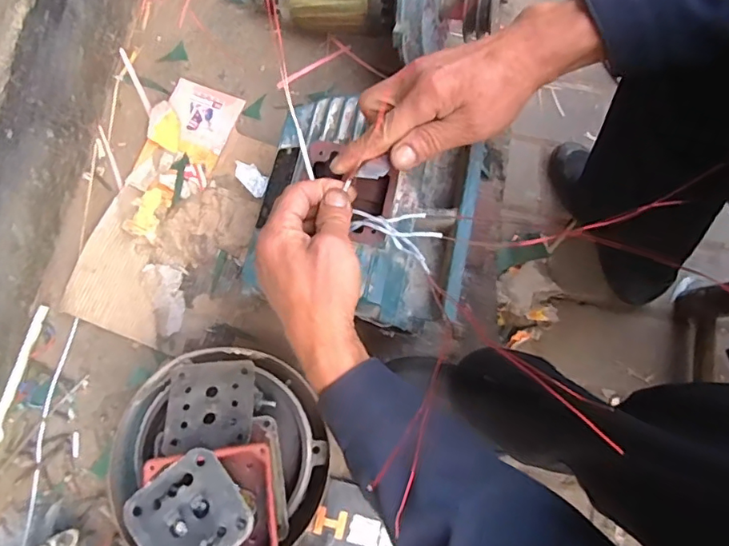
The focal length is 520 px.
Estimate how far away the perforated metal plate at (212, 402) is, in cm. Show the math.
Endpoints: (166, 408), (254, 408)
Real span ~ 8.2 cm
Apparent span = 254 - 166 = 88 px
Distance = focal length * real span / apparent span = 520 * 8.2 / 88 = 48.5 cm
